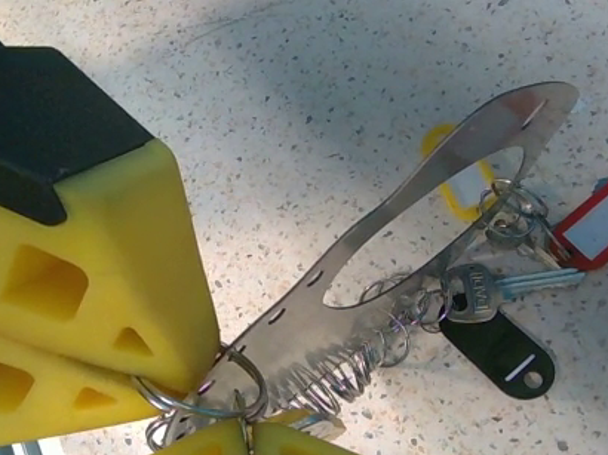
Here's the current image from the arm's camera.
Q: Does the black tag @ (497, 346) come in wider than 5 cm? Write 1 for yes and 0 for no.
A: 0
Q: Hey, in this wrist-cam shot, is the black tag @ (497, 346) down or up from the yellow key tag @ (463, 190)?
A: down
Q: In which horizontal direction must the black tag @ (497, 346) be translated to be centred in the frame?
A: left
